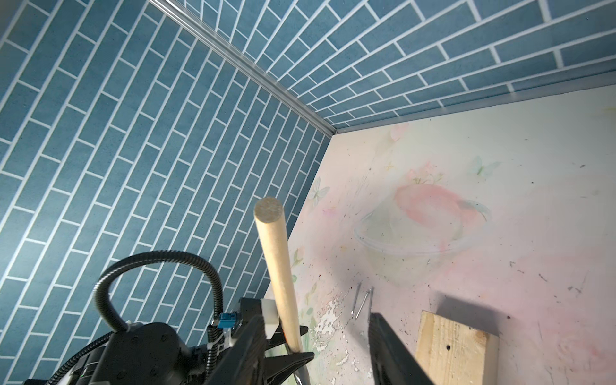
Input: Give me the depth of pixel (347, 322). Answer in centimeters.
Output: About 46.1 cm from the camera.
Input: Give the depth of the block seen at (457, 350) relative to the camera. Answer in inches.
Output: 10.6 in, roughly.
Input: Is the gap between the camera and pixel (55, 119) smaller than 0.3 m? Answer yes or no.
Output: no
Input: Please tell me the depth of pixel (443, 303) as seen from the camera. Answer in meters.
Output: It's roughly 0.334 m from the lens.
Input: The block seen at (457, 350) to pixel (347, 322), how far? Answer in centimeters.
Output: Roughly 22.9 cm.
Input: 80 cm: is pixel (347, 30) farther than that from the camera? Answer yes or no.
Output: no
